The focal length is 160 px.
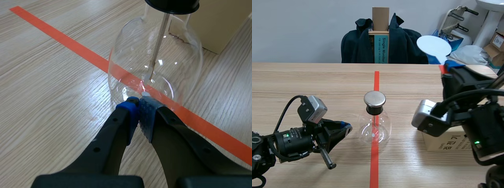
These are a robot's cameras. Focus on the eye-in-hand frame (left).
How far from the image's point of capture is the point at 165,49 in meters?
0.14

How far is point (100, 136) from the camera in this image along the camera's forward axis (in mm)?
77

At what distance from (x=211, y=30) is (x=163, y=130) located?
0.22 m

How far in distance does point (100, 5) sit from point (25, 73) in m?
0.21

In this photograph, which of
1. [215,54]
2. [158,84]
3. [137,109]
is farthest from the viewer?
[215,54]

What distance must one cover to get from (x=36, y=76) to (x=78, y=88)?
6.3 cm

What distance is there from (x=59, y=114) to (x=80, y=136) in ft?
0.13

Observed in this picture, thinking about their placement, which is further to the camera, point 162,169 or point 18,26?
point 18,26

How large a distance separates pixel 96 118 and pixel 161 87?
0.09m

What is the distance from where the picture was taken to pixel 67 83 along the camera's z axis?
205 mm

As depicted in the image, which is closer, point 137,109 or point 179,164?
point 179,164

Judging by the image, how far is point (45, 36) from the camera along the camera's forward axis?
25.7cm

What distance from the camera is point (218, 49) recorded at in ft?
0.83

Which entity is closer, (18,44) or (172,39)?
(172,39)

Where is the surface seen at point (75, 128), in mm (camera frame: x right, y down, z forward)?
(-58, 35, 173)

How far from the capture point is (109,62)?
0.724ft

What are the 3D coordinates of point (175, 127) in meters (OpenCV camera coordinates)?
(0.026, 0.017, 0.083)

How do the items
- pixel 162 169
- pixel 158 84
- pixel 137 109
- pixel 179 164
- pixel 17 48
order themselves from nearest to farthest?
pixel 179 164 → pixel 137 109 → pixel 162 169 → pixel 158 84 → pixel 17 48

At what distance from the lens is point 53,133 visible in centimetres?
16.8

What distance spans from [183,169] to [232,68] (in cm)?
22.9

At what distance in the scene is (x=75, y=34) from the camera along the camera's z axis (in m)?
0.26

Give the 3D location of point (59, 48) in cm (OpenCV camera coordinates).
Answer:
(-10.7, -7.8, 24.3)

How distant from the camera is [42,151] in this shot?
157 millimetres
